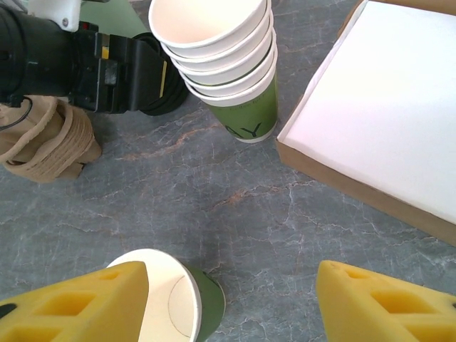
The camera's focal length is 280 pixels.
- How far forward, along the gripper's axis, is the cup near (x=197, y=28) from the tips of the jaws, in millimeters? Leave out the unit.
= 168
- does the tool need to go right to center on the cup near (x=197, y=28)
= No
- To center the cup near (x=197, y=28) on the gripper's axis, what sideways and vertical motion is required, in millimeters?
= left by 26, up by 76
